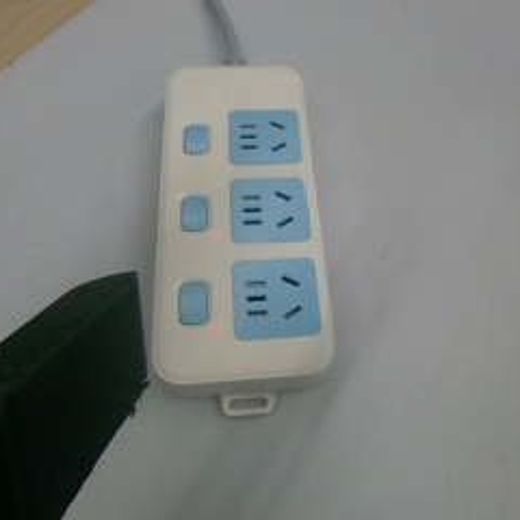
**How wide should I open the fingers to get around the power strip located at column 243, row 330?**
~69 millimeters

